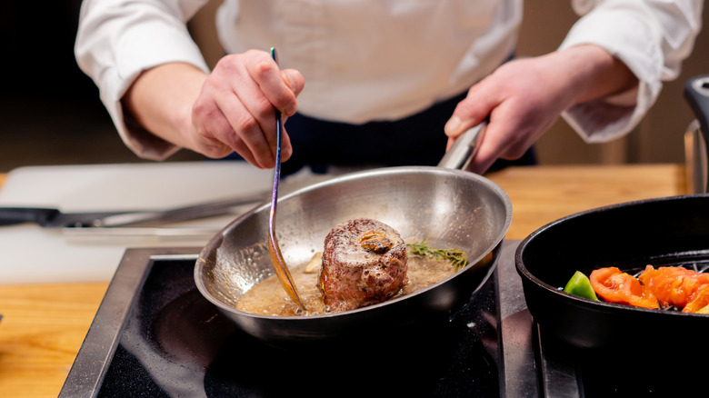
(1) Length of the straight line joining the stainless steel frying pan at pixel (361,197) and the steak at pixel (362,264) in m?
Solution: 0.162
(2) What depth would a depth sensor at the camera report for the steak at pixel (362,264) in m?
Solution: 0.716
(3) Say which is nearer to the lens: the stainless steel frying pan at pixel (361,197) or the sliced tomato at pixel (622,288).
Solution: sliced tomato
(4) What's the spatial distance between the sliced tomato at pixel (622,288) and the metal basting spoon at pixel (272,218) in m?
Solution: 0.279
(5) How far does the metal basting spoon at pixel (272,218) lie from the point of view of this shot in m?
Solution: 0.772
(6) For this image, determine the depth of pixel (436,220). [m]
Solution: 0.845
